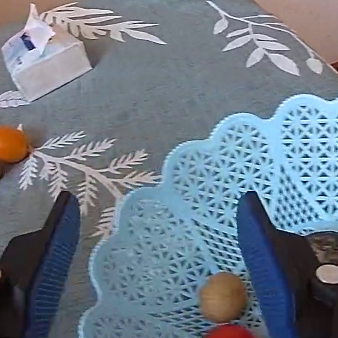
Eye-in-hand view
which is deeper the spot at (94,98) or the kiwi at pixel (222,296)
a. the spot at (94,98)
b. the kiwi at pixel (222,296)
a.
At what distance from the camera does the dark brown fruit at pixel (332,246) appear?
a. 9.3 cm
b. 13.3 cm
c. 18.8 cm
c.
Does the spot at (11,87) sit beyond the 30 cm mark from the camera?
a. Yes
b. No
a.
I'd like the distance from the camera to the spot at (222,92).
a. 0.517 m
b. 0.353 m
b.
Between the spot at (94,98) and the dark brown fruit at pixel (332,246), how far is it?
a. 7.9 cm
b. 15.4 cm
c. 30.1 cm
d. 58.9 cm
c.
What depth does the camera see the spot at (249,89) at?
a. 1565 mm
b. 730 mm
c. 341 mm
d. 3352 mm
c.
